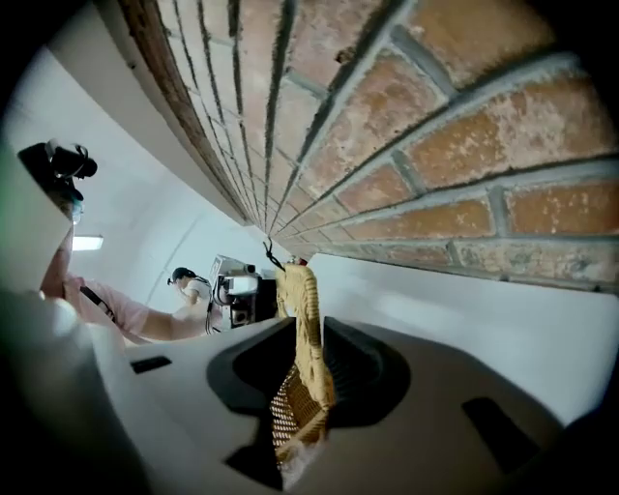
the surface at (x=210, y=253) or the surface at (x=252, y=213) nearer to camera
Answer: surface at (x=252, y=213)
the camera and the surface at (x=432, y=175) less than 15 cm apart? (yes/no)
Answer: Yes.
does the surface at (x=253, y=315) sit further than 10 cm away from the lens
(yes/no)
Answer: Yes.
